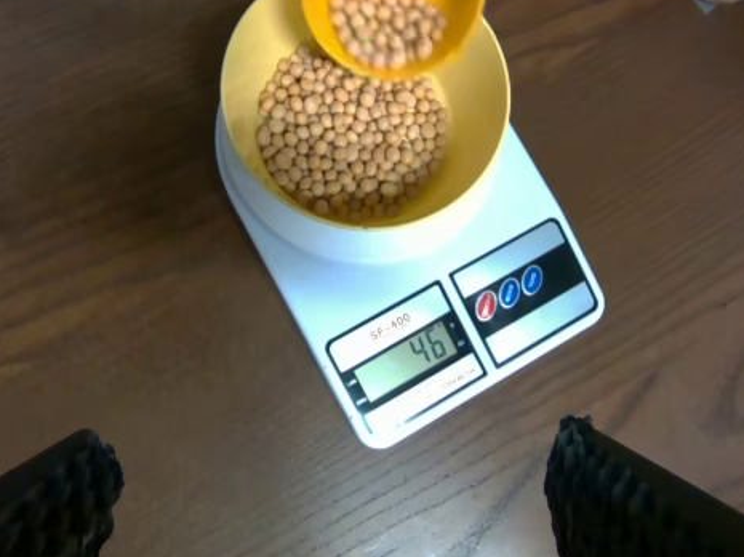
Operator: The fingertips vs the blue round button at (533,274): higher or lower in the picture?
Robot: lower
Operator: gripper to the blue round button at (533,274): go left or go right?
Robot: right
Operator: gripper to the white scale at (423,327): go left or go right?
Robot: right
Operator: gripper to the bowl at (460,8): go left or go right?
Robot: right
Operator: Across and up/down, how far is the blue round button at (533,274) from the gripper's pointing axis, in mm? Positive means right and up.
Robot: [105, -47]
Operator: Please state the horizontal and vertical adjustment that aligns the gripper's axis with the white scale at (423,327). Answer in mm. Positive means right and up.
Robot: [45, -67]
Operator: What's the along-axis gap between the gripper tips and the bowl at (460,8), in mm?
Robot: 175
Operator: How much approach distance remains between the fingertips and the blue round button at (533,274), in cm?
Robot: 17.4
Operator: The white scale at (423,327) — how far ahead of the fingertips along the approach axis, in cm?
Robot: 15.4
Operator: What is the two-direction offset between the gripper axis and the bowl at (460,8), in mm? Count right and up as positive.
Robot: [53, 77]
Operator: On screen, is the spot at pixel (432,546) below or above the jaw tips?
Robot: below
